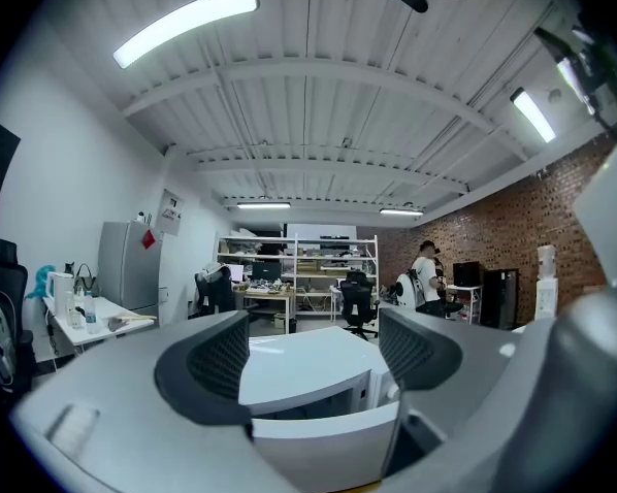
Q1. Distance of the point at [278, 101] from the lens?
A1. Around 1.57 metres

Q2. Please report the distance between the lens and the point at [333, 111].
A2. Around 1.71 metres

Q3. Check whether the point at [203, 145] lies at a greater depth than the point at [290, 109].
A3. Yes

